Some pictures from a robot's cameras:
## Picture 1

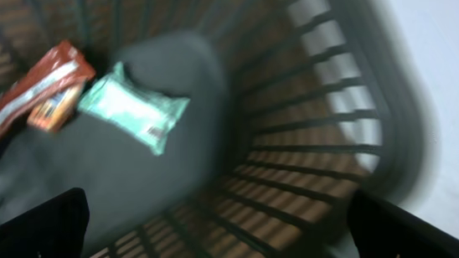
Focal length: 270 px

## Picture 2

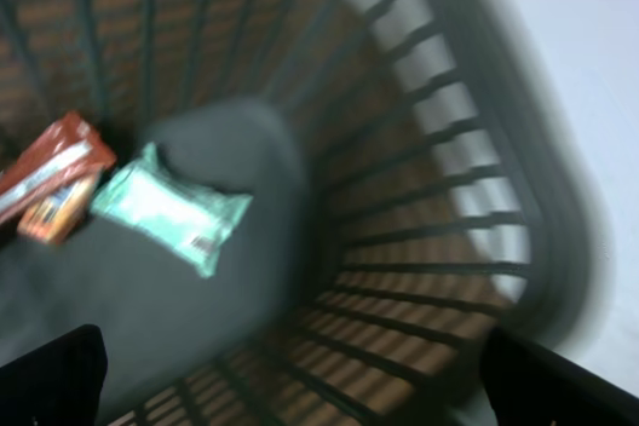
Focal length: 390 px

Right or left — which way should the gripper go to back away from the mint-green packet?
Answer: right
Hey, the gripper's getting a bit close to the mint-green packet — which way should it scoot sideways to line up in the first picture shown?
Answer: left
